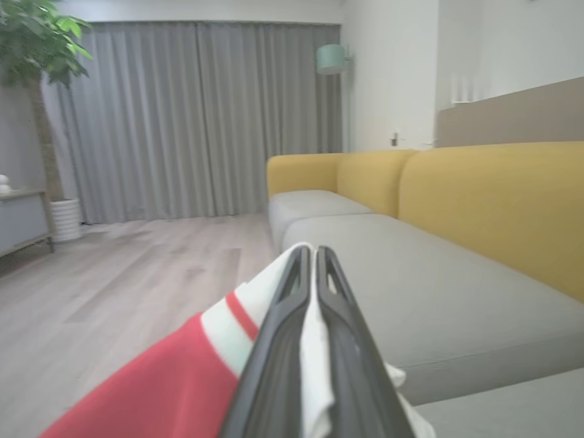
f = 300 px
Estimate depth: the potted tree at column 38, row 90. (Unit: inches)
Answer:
99.5 inches
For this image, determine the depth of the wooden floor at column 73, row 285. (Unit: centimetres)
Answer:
171.9 centimetres
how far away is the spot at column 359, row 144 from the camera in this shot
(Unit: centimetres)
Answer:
301.6 centimetres
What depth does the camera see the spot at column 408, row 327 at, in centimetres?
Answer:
52.3 centimetres
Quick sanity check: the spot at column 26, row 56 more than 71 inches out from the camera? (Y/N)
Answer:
Y
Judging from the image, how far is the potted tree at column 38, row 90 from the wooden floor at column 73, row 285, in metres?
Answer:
1.852 metres
